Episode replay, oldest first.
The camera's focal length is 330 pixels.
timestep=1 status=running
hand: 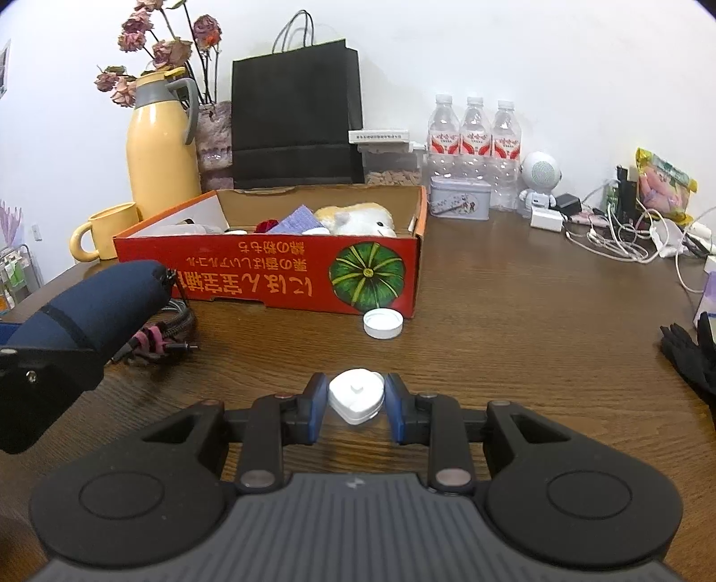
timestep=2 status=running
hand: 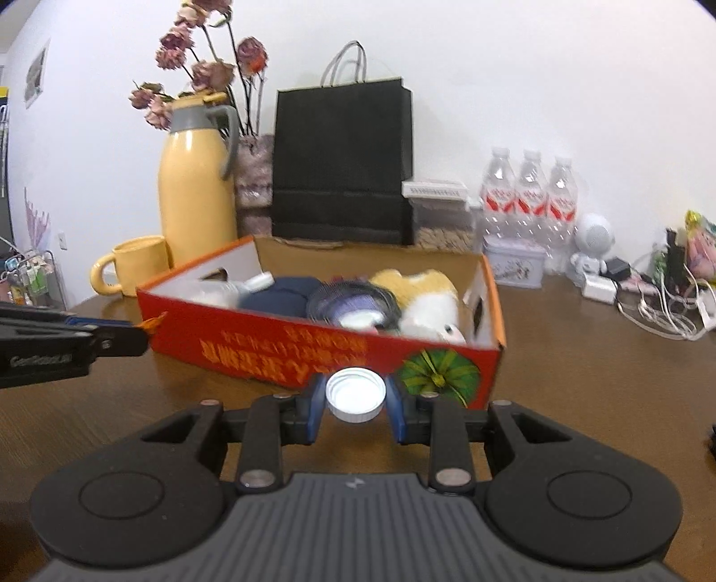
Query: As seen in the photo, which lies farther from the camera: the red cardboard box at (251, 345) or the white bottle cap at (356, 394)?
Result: the red cardboard box
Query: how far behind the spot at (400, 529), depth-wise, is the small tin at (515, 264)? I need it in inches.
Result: 17.5 inches
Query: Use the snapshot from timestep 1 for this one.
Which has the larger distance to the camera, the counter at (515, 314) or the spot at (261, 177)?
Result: the spot at (261, 177)
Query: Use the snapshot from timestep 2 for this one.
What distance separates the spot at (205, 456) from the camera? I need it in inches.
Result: 2.6 inches
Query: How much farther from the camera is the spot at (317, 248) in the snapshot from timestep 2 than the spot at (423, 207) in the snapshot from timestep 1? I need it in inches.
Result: 5.5 inches
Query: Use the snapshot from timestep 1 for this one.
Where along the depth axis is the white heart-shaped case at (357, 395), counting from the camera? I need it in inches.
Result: 5.4 inches
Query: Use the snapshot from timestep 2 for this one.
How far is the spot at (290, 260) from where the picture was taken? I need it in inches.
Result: 18.5 inches
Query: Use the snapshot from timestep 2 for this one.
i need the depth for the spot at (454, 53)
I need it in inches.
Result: 19.4 inches
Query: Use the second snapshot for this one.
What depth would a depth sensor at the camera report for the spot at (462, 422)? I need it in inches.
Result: 3.1 inches
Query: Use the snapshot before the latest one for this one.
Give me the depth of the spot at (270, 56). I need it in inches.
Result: 19.6 inches
